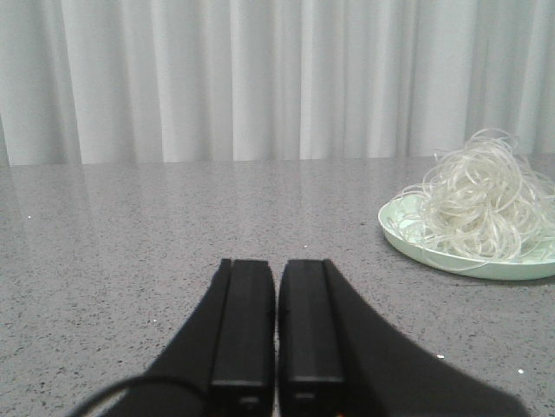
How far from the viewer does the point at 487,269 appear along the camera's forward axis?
1.112 ft

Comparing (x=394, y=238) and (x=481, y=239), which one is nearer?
(x=481, y=239)

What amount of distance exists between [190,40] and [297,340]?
74.0cm

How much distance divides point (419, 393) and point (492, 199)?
354mm

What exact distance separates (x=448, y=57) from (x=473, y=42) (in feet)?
0.152

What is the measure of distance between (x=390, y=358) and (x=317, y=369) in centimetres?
1.4

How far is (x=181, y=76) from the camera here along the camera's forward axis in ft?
2.491

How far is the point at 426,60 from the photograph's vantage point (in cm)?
77.7

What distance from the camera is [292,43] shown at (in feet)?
2.446

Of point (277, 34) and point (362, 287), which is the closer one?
point (362, 287)

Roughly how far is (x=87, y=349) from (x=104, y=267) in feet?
0.404

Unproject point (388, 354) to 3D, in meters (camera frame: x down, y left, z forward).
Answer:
(0.027, -0.018, 0.071)

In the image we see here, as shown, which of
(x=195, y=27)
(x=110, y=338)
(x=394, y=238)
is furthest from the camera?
(x=195, y=27)

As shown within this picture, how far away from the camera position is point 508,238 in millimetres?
358

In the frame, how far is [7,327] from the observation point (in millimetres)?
304

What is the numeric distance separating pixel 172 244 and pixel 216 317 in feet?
1.188

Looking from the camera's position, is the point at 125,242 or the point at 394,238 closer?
the point at 394,238

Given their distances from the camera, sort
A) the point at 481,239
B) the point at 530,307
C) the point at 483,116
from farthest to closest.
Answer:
1. the point at 483,116
2. the point at 481,239
3. the point at 530,307

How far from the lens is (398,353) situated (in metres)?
0.071

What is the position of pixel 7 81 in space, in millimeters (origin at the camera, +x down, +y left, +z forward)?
(-190, 476, 754)

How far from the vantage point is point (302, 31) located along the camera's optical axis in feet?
2.415

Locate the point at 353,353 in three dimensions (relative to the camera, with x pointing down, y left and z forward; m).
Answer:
(0.028, -0.013, 0.073)

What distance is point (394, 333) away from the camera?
0.078 m
